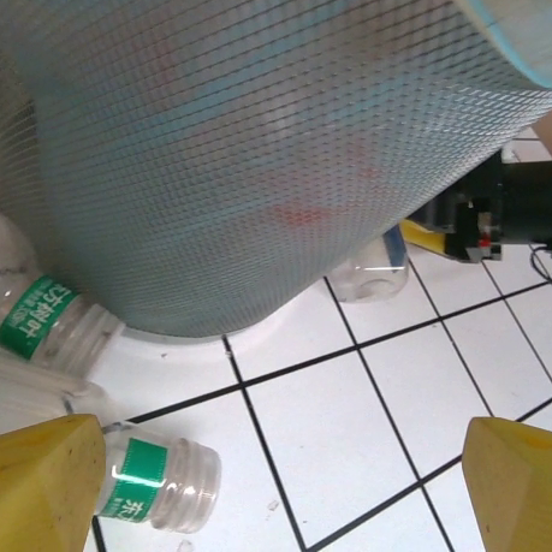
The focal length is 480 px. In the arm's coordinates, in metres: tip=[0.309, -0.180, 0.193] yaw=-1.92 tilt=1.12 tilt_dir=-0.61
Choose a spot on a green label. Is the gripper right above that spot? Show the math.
Green label: pixel (34, 314)
Going straight down, the gripper lands at: (125, 517)
Error right in the picture ≈ -0.057 m
Error up in the picture ≈ 0.078 m
Picture right, in the arm's axes = (cos(yaw), sin(yaw)) = (cos(-1.92), sin(-1.92)) = (-0.342, -0.940)
Picture up, in the arm's axes = (-sin(yaw), cos(yaw)) = (0.940, -0.342)
Move = error right × picture right + error up × picture up = -0.057 × (-0.342, -0.940) + 0.078 × (0.940, -0.342) = (0.093, 0.027) m
Target = tip + move = (0.309, -0.180) + (0.093, 0.027) = (0.402, -0.153) m
Distance to move = √(0.093² + 0.027²) = 0.097 m
Lined up (within 0.02 m)? 0.097 ≥ 0.02, so no
